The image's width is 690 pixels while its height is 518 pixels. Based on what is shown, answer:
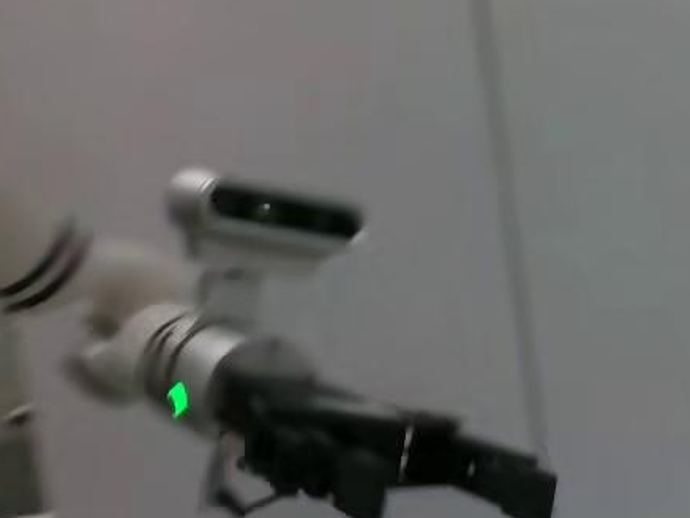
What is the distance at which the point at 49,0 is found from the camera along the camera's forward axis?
0.821 m

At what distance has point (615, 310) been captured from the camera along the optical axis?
2.991 feet

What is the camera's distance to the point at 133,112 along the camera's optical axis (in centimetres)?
83.6

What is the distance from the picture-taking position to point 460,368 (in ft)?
2.938

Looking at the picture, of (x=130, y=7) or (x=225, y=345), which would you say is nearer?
(x=225, y=345)

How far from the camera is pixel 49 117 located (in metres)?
0.829

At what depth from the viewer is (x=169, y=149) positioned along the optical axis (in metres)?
0.842

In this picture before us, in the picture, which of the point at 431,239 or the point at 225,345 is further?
the point at 431,239

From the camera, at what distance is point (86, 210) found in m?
0.839

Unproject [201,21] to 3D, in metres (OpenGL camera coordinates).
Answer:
(-0.123, 0.205, -0.836)

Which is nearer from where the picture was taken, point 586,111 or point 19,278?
point 19,278

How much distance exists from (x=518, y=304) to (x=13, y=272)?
48.2cm

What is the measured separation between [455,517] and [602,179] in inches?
13.82

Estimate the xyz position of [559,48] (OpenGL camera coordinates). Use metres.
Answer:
(0.199, 0.196, -0.878)

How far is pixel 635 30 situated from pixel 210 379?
0.558 m

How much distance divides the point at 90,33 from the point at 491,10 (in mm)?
351

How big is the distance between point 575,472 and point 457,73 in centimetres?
40.1

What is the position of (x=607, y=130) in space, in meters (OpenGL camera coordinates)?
(0.248, 0.122, -0.892)

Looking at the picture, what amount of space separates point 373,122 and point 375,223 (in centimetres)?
9.1

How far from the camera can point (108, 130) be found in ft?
2.738

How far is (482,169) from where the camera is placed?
2.887ft
